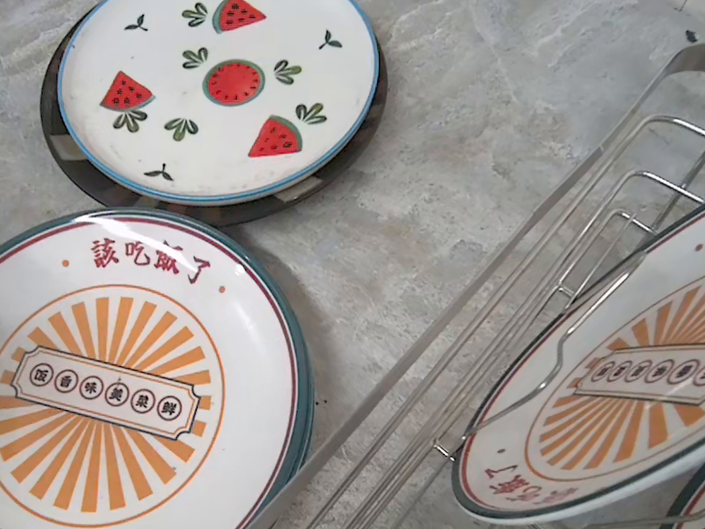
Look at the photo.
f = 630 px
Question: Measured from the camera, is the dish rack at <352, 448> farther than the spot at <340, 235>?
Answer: no

